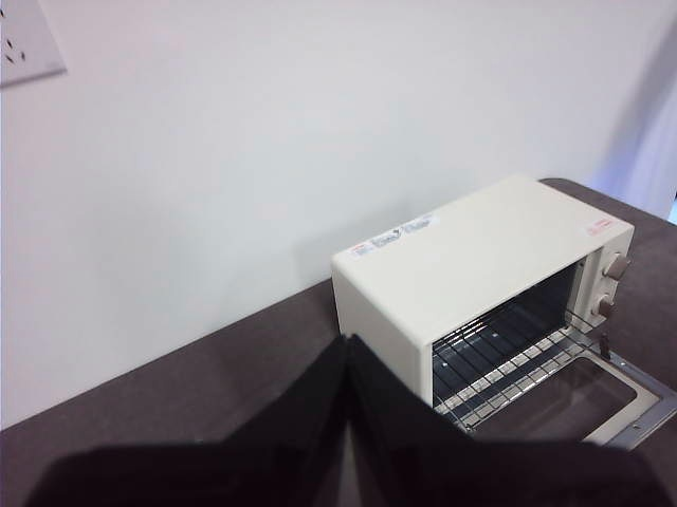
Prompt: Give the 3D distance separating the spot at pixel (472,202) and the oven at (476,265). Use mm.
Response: 154 millimeters

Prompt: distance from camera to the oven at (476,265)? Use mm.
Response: 609 millimeters

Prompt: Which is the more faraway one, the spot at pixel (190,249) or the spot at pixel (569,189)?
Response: the spot at pixel (569,189)

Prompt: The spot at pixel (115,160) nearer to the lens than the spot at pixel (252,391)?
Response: yes

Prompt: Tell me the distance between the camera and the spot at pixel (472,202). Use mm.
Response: 728 millimeters

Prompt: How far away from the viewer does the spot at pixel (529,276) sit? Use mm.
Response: 583 millimeters

